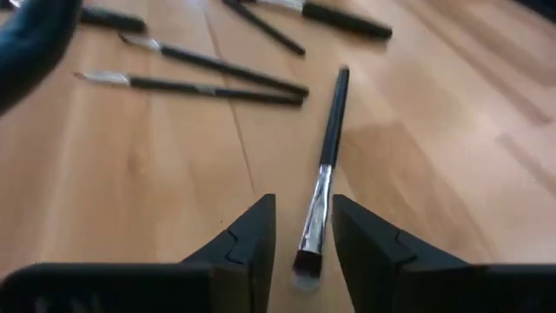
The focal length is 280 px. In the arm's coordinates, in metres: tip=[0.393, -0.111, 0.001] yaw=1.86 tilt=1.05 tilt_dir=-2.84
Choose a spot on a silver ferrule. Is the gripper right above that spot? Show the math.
Silver ferrule: at (311, 243)
Where the gripper would land: (304, 223)
Gap right in the picture: about 0.002 m
Gap up in the picture: about -0.010 m
Picture right, in the arm's axes = (cos(yaw), sin(yaw)) = (cos(1.86), sin(1.86)) = (-0.285, 0.958)
Picture up, in the arm's axes = (-sin(yaw), cos(yaw)) = (-0.958, -0.285)
Move = gap right * picture right + gap up * picture up = 0.002 * (-0.285, 0.958) + (-0.010) * (-0.958, -0.285) = (0.009, 0.005) m
Goal = tip + move = (0.393, -0.111) + (0.009, 0.005) = (0.402, -0.106) m
Distance to move = sqrt(0.009^2 + 0.005^2) = 0.010 m
Lined up (within 0.02 m)? 0.010 < 0.02, so yes
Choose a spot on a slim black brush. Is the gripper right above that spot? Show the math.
Slim black brush: at (307, 263)
Where the gripper would land: (304, 223)
Gap right in the picture: about 0.000 m
Gap up in the picture: about -0.018 m
Picture right, in the arm's axes = (cos(yaw), sin(yaw)) = (cos(1.86), sin(1.86)) = (-0.285, 0.958)
Picture up, in the arm's axes = (-sin(yaw), cos(yaw)) = (-0.958, -0.285)
Move = gap right * picture right + gap up * picture up = 0.000 * (-0.285, 0.958) + (-0.018) * (-0.958, -0.285) = (0.017, 0.005) m
Goal = tip + move = (0.393, -0.111) + (0.017, 0.005) = (0.410, -0.106) m
Distance to move = sqrt(0.017^2 + 0.005^2) = 0.018 m
Lined up (within 0.02 m)? 0.018 < 0.02, so yes
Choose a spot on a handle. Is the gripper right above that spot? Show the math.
Handle: at (328, 16)
Where the gripper would land: (304, 223)
Gap right in the picture: about 0.028 m
Gap up in the picture: about 0.166 m
Picture right, in the arm's axes = (cos(yaw), sin(yaw)) = (cos(1.86), sin(1.86)) = (-0.285, 0.958)
Picture up, in the arm's axes = (-sin(yaw), cos(yaw)) = (-0.958, -0.285)
Move = gap right * picture right + gap up * picture up = 0.028 * (-0.285, 0.958) + 0.166 * (-0.958, -0.285) = (-0.167, -0.020) m
Goal = tip + move = (0.393, -0.111) + (-0.167, -0.020) = (0.226, -0.131) m
Distance to move = sqrt((-0.167)^2 + (-0.020)^2) = 0.168 m
Lined up (within 0.02 m)? 0.168 >= 0.02, so no
